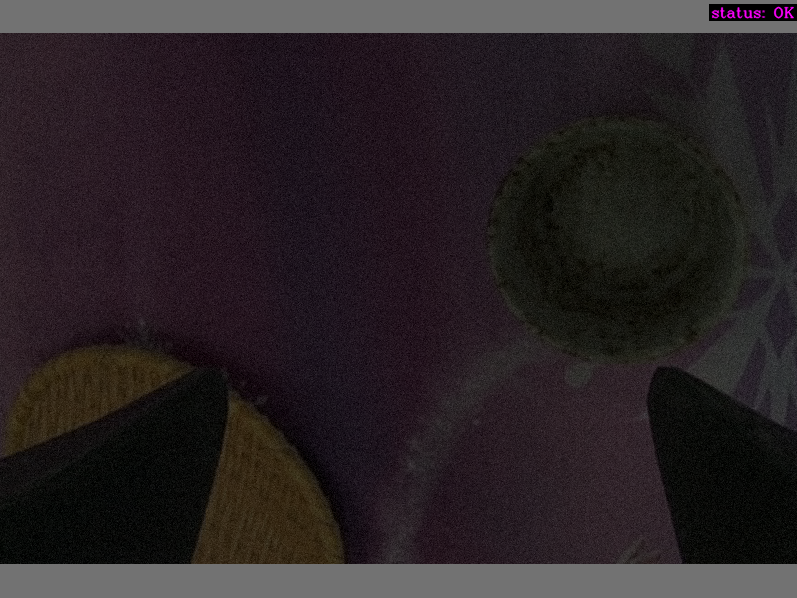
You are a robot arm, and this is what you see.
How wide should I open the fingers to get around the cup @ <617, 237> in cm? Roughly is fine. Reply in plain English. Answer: Somewhere near 7 cm.
